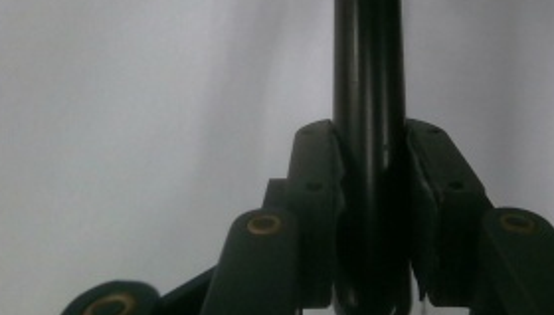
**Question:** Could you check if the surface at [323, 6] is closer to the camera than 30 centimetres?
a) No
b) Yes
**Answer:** b

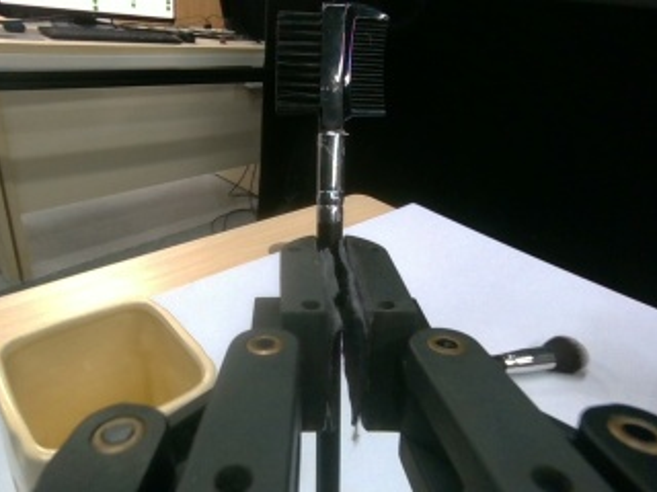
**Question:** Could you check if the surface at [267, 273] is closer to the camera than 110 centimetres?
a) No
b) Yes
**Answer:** b

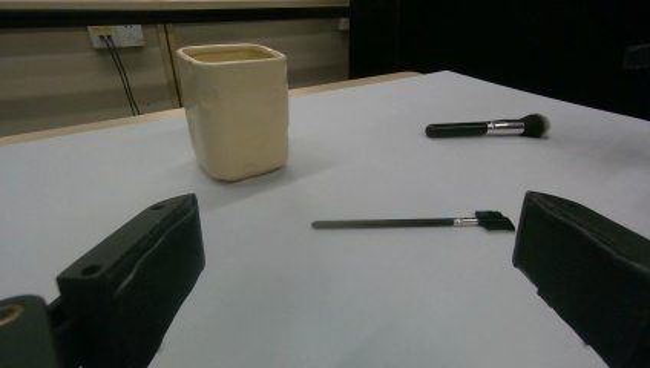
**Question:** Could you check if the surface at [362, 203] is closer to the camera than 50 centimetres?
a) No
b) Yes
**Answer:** b

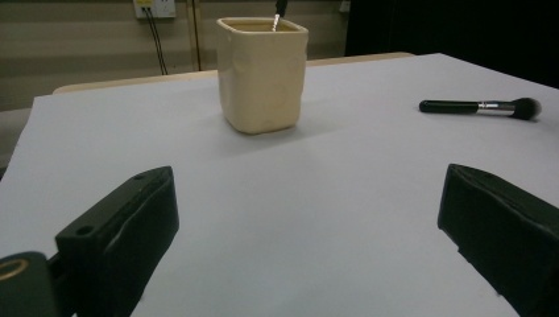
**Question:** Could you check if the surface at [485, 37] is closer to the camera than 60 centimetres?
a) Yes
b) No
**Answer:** b

